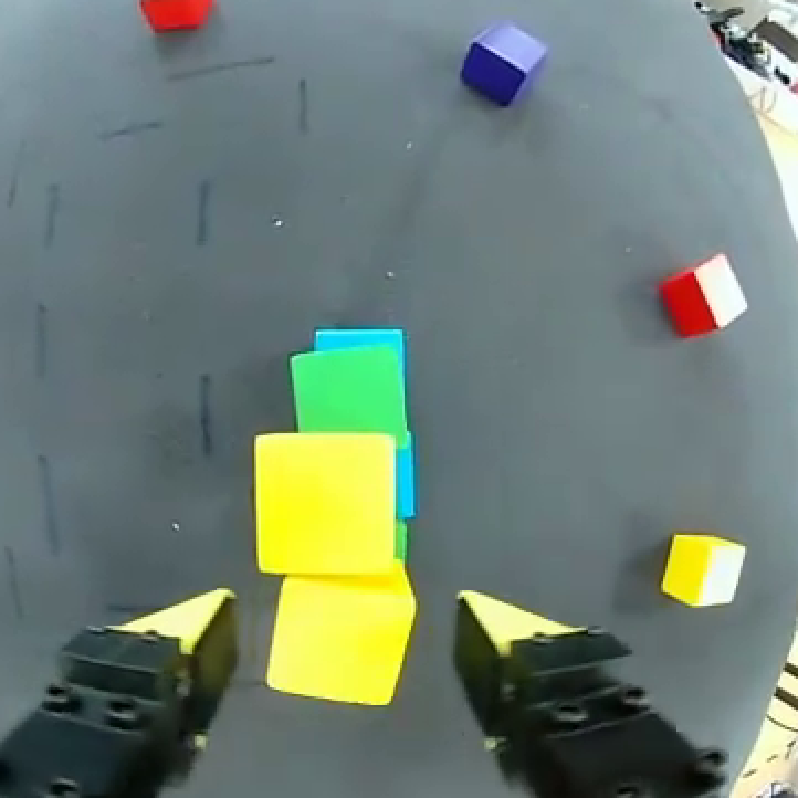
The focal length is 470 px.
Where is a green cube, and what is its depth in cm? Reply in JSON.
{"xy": [350, 390], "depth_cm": 12.7}
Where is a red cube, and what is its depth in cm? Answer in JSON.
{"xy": [704, 297], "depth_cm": 15.9}
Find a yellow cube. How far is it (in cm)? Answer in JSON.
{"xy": [704, 562], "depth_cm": 16.1}
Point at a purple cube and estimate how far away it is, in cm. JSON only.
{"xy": [507, 58], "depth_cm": 15.6}
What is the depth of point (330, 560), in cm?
9.8
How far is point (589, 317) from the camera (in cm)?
18.7
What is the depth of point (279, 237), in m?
0.19
